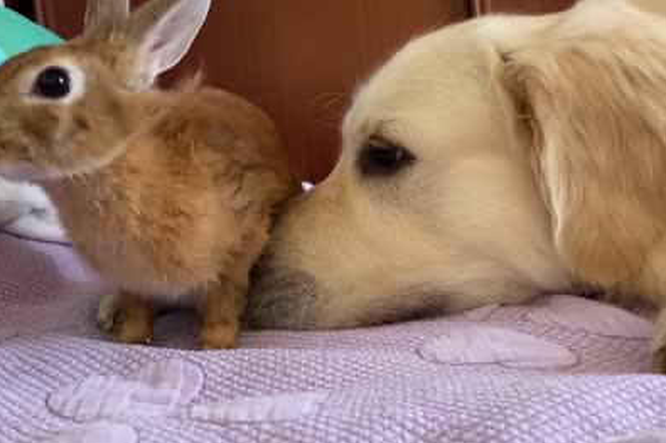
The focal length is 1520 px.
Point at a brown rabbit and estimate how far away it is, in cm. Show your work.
Pixel: (135, 154)
Opposite edges: (54, 46), (243, 305)
Size in pixels = √((243 − 54)² + (305 − 46)²) = 321 px
True size ≈ 15.5 cm
Depth = focal length × true size ÷ size in pixels = 1520 × 15.5 ÷ 321 = 73.4 cm
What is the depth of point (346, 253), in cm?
78.7
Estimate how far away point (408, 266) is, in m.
0.783
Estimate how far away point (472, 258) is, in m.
0.788
